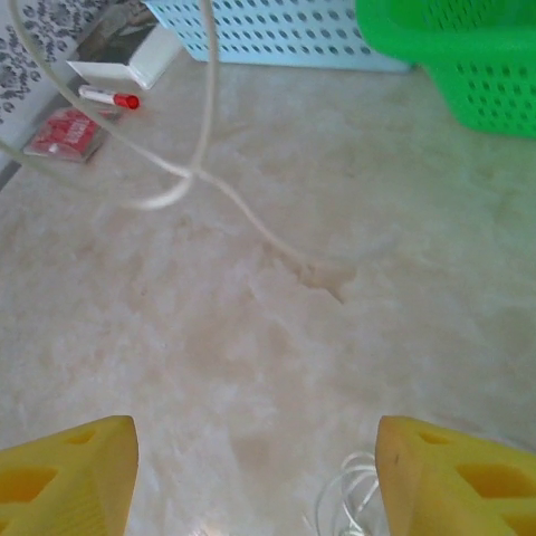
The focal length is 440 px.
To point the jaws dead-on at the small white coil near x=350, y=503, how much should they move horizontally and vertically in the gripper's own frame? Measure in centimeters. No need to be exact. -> The gripper should go 5 cm to the right and 12 cm down.
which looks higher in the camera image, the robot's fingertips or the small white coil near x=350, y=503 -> In the camera image, the robot's fingertips appear higher than the small white coil near x=350, y=503.
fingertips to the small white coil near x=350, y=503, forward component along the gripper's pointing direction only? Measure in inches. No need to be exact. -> The small white coil near x=350, y=503: 3 in.
